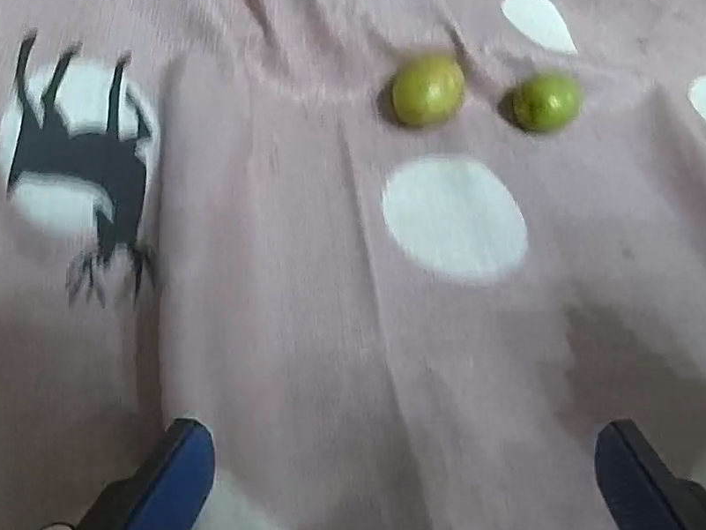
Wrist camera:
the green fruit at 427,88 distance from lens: 25cm
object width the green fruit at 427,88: 4cm
